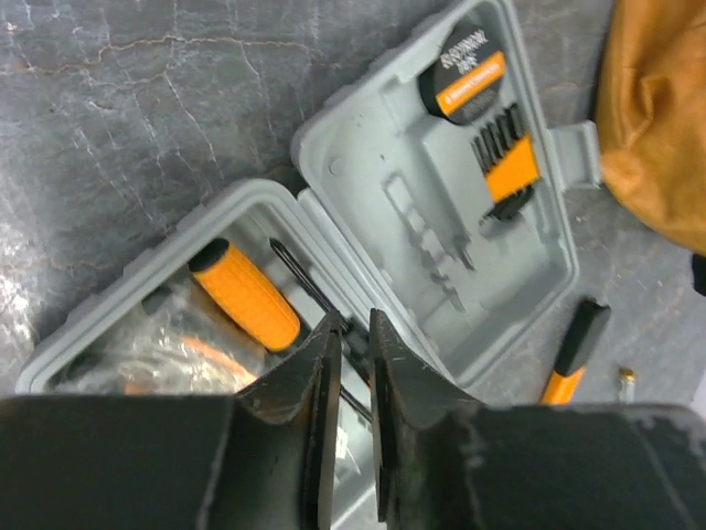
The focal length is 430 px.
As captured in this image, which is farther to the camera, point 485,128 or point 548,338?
point 548,338

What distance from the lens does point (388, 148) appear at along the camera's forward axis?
0.687 feet

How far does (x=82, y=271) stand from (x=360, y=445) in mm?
169

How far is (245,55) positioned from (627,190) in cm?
25.7

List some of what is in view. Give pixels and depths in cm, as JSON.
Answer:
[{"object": "black screwdriver shaft", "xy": [296, 271], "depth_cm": 19.0}]

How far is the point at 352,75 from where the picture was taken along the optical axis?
188 mm

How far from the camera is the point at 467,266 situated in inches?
9.67

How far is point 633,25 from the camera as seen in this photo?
0.248 m

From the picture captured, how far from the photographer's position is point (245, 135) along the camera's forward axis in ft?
0.572

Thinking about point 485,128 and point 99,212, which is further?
point 485,128

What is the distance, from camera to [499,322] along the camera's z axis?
294mm

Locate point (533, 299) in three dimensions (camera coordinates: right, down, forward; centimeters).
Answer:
(12.0, 2.3, 29.9)

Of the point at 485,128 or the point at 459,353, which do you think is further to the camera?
the point at 459,353

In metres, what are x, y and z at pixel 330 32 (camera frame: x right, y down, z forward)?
(-0.012, -0.096, 0.176)

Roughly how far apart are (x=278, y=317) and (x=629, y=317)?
0.378 m

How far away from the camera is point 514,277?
296 mm

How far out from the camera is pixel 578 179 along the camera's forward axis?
0.795 feet

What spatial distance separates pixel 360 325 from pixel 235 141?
10.2 cm
